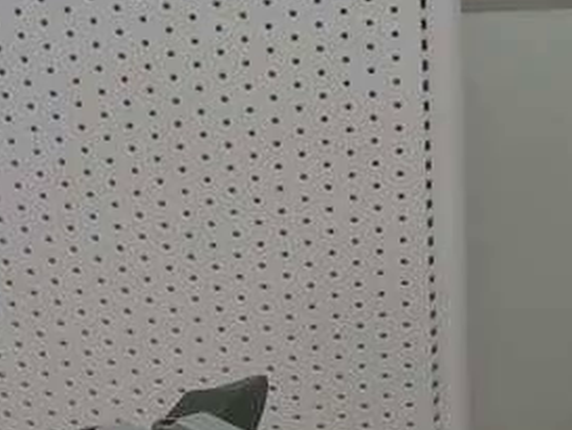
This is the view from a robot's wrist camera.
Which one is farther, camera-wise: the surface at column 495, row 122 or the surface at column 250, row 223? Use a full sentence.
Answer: For the surface at column 495, row 122 versus the surface at column 250, row 223, the deeper object is the surface at column 495, row 122.
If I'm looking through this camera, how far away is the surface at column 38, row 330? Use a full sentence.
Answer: Measured from the camera, the surface at column 38, row 330 is 0.651 meters away.
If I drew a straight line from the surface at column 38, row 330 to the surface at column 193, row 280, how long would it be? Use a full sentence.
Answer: Taking depth into account, the surface at column 38, row 330 and the surface at column 193, row 280 are 0.126 meters apart.
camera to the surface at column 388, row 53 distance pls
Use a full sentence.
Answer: From the lens, the surface at column 388, row 53 is about 0.554 meters away.
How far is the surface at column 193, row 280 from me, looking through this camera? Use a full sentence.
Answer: Measured from the camera, the surface at column 193, row 280 is 0.619 meters away.
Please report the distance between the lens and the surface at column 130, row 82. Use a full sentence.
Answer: The surface at column 130, row 82 appears at a camera distance of 0.590 meters.
